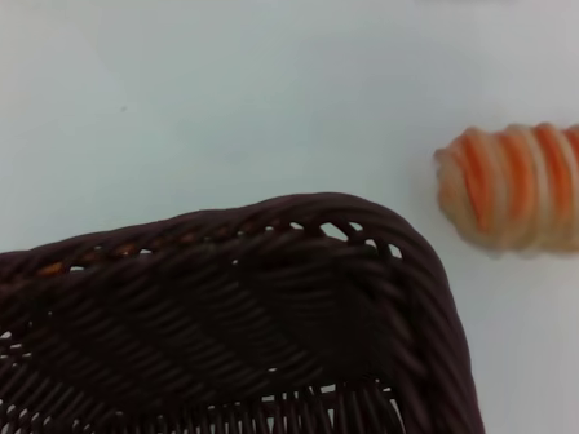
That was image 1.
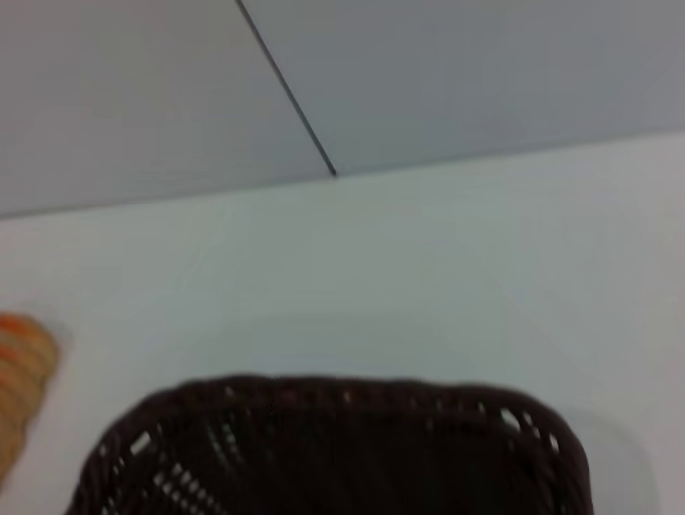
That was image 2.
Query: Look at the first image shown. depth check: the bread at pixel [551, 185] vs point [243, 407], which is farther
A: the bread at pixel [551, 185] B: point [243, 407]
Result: A
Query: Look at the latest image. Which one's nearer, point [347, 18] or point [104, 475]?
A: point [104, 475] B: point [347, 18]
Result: A
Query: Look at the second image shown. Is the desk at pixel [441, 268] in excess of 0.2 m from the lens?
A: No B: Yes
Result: B
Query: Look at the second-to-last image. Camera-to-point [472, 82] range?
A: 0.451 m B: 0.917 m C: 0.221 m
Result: A
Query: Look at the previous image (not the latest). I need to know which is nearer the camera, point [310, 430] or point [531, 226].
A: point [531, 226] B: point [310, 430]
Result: B
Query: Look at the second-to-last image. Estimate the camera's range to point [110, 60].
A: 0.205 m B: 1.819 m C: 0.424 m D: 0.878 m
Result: C
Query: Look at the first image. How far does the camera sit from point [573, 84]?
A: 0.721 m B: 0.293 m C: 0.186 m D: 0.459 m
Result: D
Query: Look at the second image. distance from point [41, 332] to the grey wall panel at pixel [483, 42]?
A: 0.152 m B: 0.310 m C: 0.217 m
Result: B
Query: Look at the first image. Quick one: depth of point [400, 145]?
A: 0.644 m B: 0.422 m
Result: B
